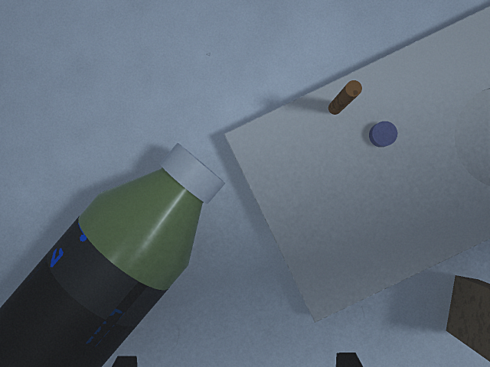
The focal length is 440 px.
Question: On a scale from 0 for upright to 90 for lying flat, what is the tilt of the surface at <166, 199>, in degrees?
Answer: 62 deg

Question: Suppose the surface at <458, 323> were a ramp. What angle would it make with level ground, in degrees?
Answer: 90 deg

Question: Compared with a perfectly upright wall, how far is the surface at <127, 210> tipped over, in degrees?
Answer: 57 deg

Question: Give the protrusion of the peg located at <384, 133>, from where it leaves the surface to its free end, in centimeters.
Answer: 0.6 cm

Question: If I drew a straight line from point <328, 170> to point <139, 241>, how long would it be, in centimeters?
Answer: 9.9 cm

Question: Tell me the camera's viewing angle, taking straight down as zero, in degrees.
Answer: 2 deg

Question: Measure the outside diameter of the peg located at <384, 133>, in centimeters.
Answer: 1.2 cm

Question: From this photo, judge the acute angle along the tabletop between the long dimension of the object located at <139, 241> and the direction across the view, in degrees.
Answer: 49 deg

